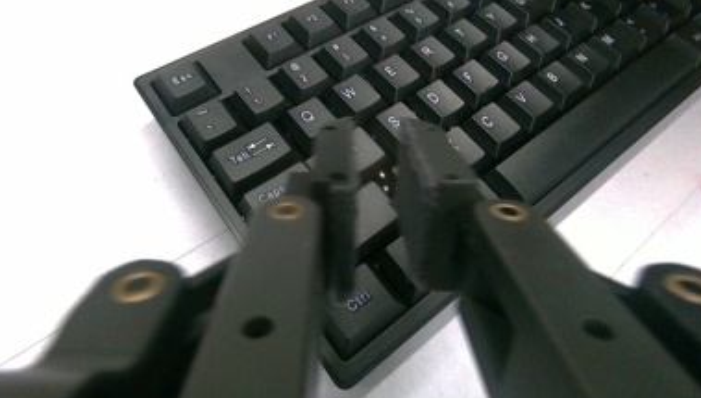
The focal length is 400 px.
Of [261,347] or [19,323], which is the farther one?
[19,323]

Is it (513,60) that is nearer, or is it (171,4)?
(513,60)

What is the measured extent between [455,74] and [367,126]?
0.041m

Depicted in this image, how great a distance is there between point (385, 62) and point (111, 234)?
4.47 inches

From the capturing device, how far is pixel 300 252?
0.066 meters

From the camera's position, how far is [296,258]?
0.213 feet

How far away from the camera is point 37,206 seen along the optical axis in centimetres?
13.6

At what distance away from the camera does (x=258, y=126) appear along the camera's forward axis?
0.136 m

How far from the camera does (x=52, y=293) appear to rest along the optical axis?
122 mm

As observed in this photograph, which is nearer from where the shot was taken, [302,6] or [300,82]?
[300,82]

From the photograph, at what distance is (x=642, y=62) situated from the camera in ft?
0.538

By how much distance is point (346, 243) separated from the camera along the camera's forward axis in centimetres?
8.2

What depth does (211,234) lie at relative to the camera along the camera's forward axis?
0.136 metres

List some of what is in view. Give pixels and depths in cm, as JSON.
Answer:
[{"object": "black keyboard", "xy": [528, 60], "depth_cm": 15.6}]

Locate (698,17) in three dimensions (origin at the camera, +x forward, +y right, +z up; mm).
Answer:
(180, 157, 82)

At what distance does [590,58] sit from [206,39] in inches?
6.41

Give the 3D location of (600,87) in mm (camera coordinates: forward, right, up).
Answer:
(163, 102, 45)

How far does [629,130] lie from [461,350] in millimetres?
106
